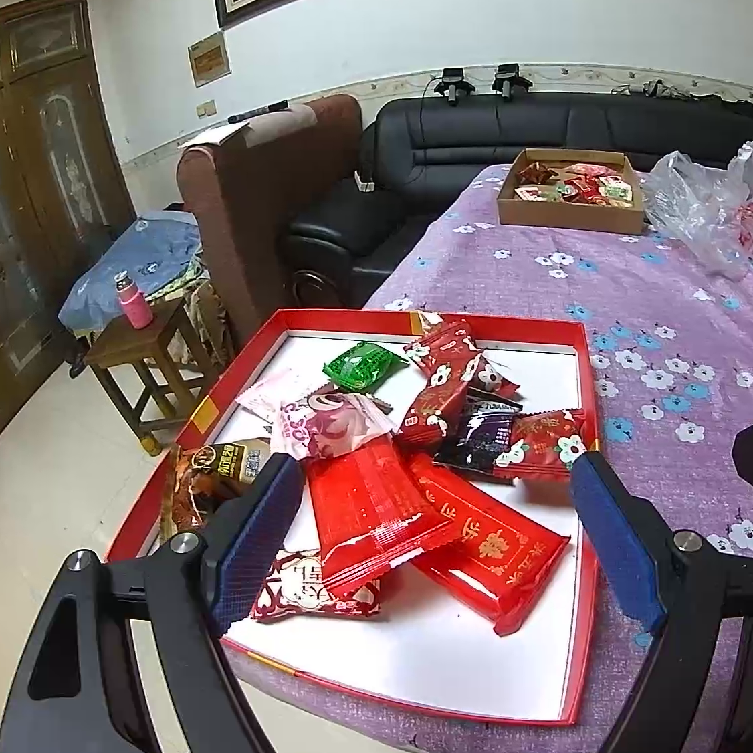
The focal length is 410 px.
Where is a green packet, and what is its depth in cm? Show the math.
Pixel: (360, 367)
Opposite edges: (336, 384), (387, 349)
Span in the image = sqrt((387 - 336)^2 + (384 - 349)^2) = 62 px
Actual span: about 4.5 cm
Distance = focal length * actual span / span in the image = 410 * 4.5 / 62 = 29.8 cm
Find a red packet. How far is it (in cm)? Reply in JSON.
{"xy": [505, 557], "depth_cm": 17.0}
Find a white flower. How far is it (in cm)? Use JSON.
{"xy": [691, 433], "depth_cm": 24.0}
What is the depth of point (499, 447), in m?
0.223
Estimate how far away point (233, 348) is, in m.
1.468
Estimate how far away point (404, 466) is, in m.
0.211
